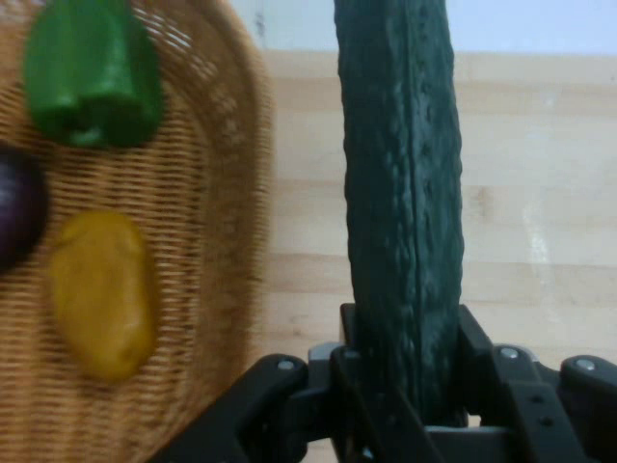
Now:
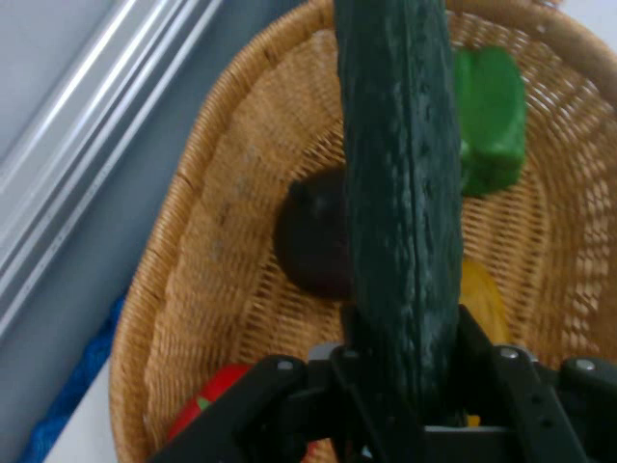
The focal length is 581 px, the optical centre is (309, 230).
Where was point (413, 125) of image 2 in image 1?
moved
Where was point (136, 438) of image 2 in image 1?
out of view
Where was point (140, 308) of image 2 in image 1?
out of view
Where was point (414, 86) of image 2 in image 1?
moved
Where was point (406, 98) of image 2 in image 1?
moved
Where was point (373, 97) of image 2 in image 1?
moved
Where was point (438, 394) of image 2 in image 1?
moved
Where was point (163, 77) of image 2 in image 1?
out of view
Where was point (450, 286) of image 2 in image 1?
moved
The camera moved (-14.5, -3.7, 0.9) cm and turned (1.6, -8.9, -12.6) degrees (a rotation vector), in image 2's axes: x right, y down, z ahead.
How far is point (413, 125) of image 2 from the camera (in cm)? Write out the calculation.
Match in image 1: it moved, so can't triangulate
Estimated depth ≈ 13.8 cm
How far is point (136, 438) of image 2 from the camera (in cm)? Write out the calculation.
Match in image 1: out of view, so can't triangulate
Estimated depth ≈ 30.5 cm
